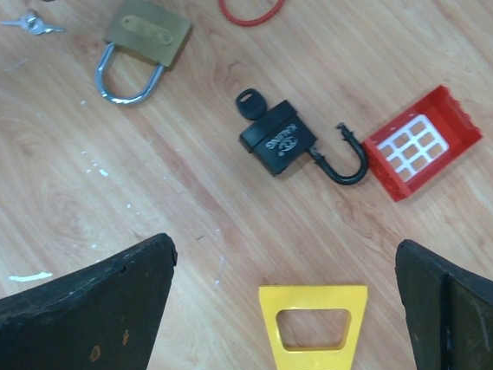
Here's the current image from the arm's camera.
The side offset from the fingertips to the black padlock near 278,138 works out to 1.2cm to the left.
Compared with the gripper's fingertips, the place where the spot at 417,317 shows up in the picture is lower.
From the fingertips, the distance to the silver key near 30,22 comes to 36.5cm.
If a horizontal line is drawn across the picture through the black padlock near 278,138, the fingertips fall below it.
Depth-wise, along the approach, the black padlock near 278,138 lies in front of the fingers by 17.0cm.
